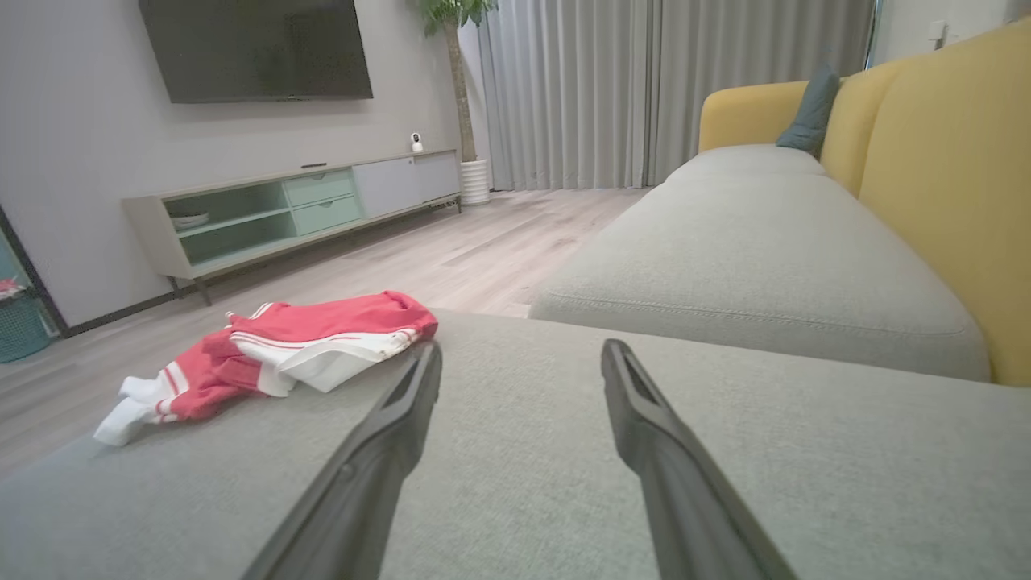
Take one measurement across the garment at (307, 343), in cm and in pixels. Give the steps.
Actual size: about 30.1 cm
Opposite edges: (119, 393), (430, 312)
Size in pixels = sqrt((430 - 119)^2 + (393 - 312)^2) = 321 px
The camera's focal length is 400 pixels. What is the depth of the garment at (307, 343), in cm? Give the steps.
Distance = focal length * actual size / size in pixels = 400 * 30.1 / 321 = 37.5 cm
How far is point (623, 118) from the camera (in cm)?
333.0
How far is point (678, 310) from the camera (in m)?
0.52
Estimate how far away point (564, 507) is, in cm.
20.4
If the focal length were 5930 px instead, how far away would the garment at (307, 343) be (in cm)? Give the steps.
Distance = focal length * actual size / size in pixels = 5930 * 30.1 / 321 = 556.1 cm
